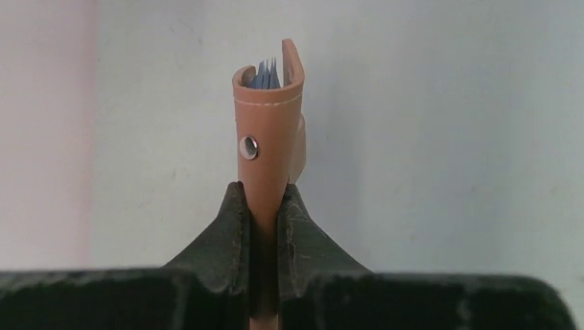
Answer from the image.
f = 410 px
Operator: I'm wondering how far the surface at <486, 202> is from the surface at <395, 9>.
Robot: Approx. 116 millimetres
Operator: What's the distance from my viewpoint to the surface at <141, 212>?
Robot: Approx. 482 millimetres
Operator: I'm trying to tell which is farther from the camera, the surface at <539, 204> or the surface at <151, 36>.
Robot: The surface at <151, 36>
Operator: So how far away from us is the surface at <395, 9> in this picture?
Robot: Approx. 231 millimetres
Operator: Give me the depth of the surface at <486, 202>.
Robot: Approx. 201 millimetres
